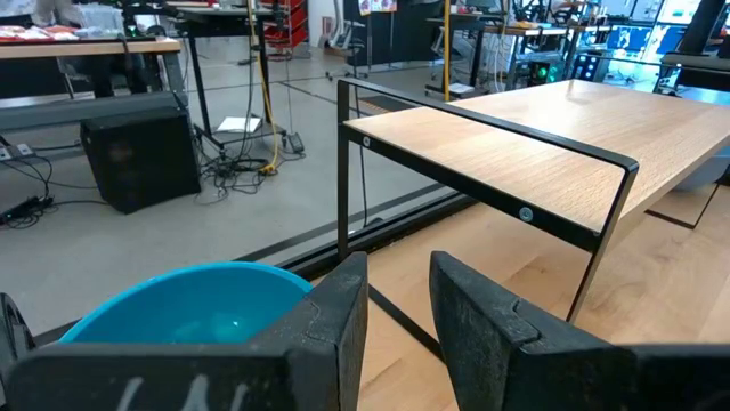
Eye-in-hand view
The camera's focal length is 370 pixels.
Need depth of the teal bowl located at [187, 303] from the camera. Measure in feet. 0.8
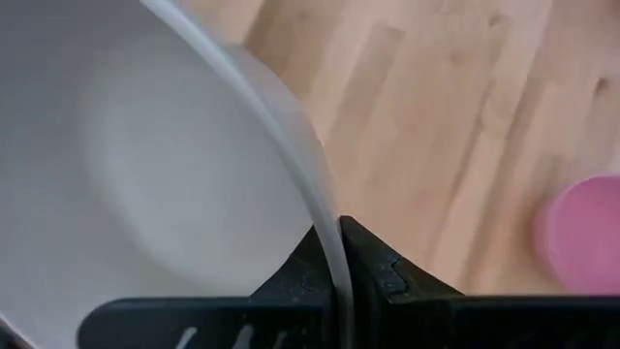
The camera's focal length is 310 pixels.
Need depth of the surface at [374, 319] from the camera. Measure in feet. 0.2
